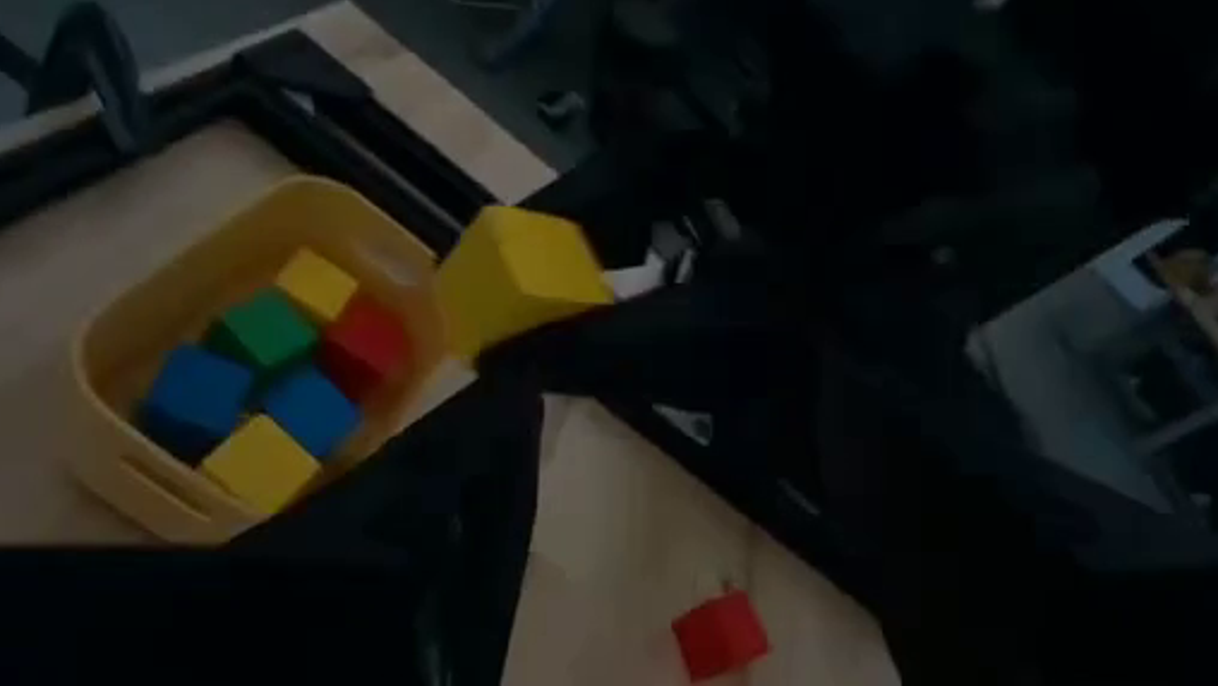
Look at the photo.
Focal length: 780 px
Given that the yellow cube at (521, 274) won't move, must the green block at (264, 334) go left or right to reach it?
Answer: Right.
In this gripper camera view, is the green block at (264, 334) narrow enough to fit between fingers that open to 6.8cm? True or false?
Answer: True.
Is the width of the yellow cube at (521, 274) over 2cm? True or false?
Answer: True.
